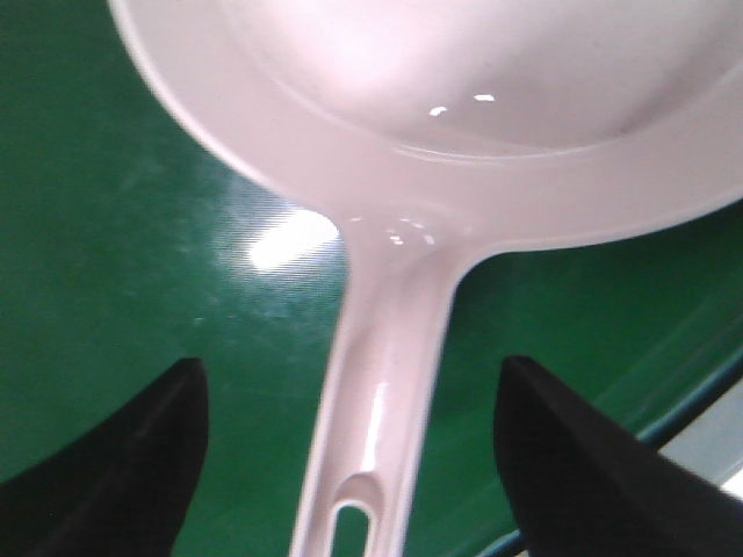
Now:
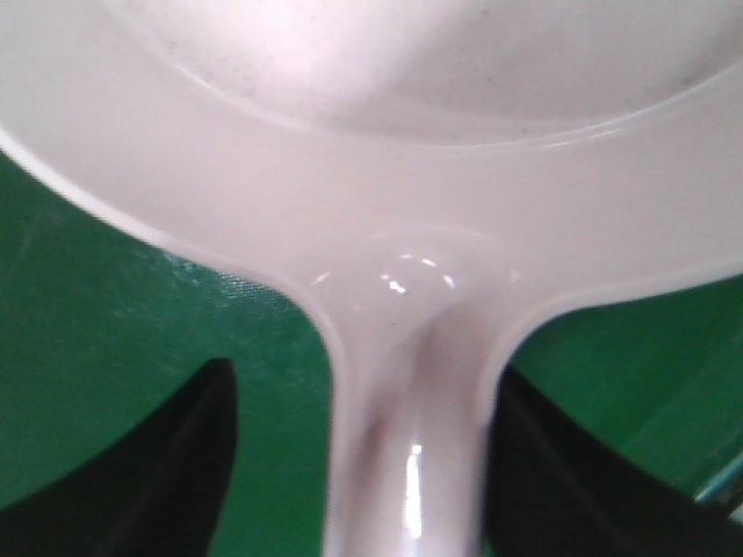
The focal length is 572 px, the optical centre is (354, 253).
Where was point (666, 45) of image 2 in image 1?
[609, 109]
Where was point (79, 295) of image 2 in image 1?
[156, 231]
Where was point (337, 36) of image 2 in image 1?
[383, 68]
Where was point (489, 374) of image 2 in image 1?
[450, 295]
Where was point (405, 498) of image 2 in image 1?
[385, 360]
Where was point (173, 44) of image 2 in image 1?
[268, 56]
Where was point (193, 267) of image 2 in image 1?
[247, 221]
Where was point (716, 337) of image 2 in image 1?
[628, 329]
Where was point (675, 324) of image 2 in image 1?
[598, 315]
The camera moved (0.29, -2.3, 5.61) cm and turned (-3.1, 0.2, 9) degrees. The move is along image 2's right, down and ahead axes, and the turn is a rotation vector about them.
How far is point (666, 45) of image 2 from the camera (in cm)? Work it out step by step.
Match in image 1: (609, 109)
Lens distortion: small
Without the rotation = (609, 109) rotated by (3.1, -0.2, -9) degrees = (582, 37)
Parallax in x = 582 - 666 = -84 px
Pixels from centre = 582 - 354 = 228 px
Depth = (focal length * move right - pixels from centre * move ahead) / parallax = (572 * 0.29 - 228 * 5.61) / (-84) = (165.88 - 1279.08) / (-84) = -1113.2 / (-84) = 13.3 cm
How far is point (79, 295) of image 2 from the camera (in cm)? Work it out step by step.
Match in image 1: (156, 231)
Lens distortion: small
Without the rotation = (156, 231) rotated by (3.1, -0.2, -9) degrees = (150, 232)
Parallax in x = 150 - 79 = 71 px
Pixels from centre = 150 - 354 = -204 px
Depth = (focal length * move right - pixels from centre * move ahead) / parallax = (572 * 0.29 - (-204) * 5.61) / 71 = (165.88 - (-1144.44)) / 71 = 1310.32 / 71 = 18.5 cm
